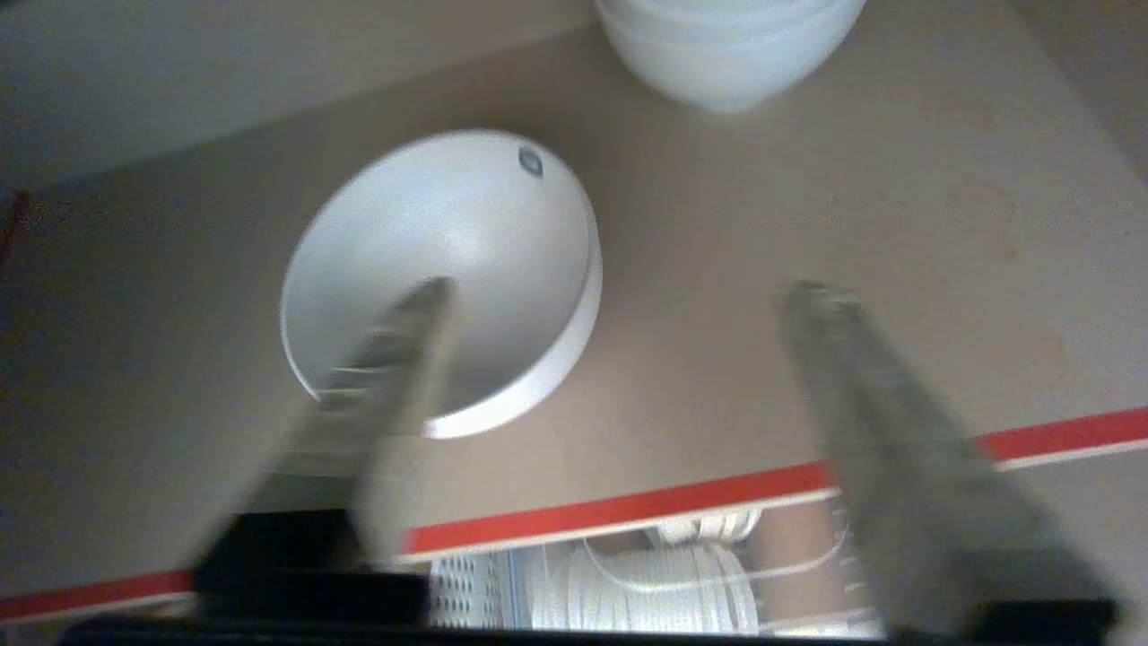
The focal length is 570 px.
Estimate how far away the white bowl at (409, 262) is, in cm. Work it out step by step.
Physical size ≈ 12.2 cm
Edges: (309, 227), (592, 327)
Size in pixels = √((592 - 309)² + (327 - 227)²) = 300 px
Distance = focal length × physical size / size in pixels = 570 × 12.2 / 300 = 23.2 cm
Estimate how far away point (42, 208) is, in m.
0.393
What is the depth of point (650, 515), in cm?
20.9
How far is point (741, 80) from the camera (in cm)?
24.7
